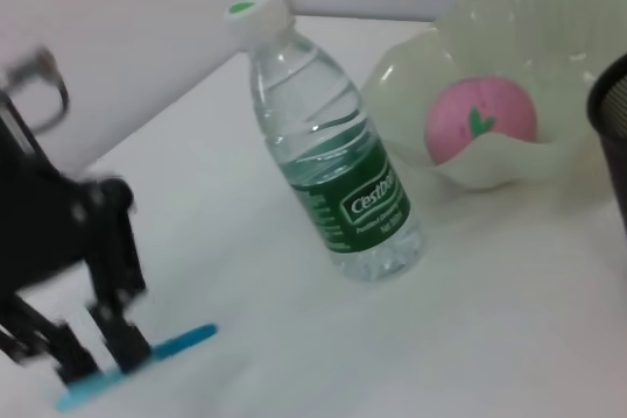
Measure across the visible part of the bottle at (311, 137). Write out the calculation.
Physical span ≈ 5.3 cm
Opposite edges: (272, 156), (365, 112)
Span in pixels = √((365 - 272)² + (156 - 112)²) = 103 px
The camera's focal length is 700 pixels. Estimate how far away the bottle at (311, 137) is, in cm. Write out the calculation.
Depth = focal length × physical span / span in pixels = 700 × 5.3 / 103 = 36.0 cm
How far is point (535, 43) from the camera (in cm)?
52.6
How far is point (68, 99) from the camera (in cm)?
79.8
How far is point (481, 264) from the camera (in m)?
0.40
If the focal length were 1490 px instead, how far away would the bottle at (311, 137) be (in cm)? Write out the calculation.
Depth = focal length × physical span / span in pixels = 1490 × 5.3 / 103 = 76.7 cm
